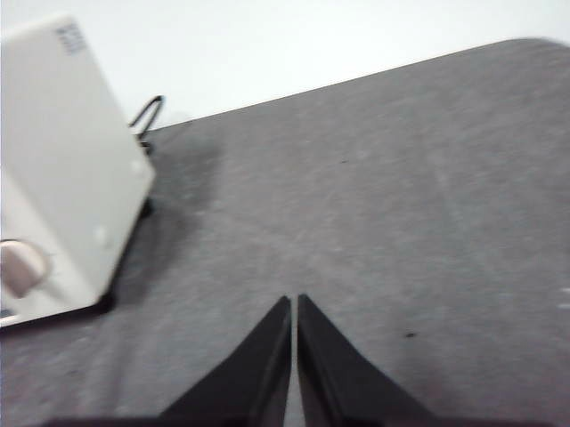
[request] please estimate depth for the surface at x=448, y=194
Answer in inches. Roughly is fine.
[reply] 14 inches.
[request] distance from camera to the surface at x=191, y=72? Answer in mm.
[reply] 649 millimeters.
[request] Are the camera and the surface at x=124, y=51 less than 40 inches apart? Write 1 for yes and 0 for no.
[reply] 1
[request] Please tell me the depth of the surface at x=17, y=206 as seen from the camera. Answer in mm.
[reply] 244 millimeters.
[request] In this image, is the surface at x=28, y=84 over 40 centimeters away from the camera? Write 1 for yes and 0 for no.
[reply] 0
